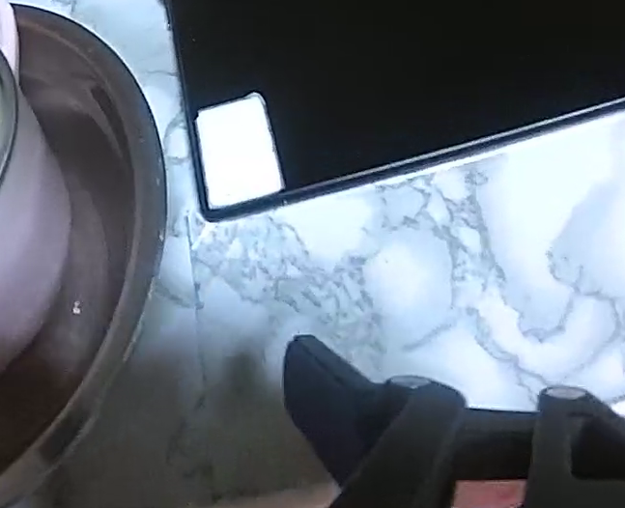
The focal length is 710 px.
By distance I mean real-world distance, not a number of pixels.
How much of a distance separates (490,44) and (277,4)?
0.083 m

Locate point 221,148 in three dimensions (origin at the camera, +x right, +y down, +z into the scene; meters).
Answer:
(-0.031, -0.036, 0.243)

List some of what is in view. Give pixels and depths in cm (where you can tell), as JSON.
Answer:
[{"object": "pink bowl", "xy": [11, 257], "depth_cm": 17.5}, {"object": "steel basin", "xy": [107, 218]}]

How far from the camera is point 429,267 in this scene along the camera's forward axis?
22.2 cm

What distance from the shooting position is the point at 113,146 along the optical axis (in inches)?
7.95

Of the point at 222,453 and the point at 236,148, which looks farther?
the point at 236,148

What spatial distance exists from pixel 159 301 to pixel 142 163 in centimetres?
6.0

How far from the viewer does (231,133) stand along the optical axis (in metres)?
0.244

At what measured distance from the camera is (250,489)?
0.669 feet

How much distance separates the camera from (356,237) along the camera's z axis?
0.230 meters

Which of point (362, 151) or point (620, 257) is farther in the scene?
point (362, 151)

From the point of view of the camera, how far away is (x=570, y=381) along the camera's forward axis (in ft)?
0.663

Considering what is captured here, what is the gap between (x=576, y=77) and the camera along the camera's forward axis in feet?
0.765

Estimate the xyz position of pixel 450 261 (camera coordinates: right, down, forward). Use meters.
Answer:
(0.043, 0.003, 0.222)

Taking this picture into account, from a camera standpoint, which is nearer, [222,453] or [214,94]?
[222,453]

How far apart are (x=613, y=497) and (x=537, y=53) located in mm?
198

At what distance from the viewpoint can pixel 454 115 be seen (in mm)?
235

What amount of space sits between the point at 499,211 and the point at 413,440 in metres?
0.152
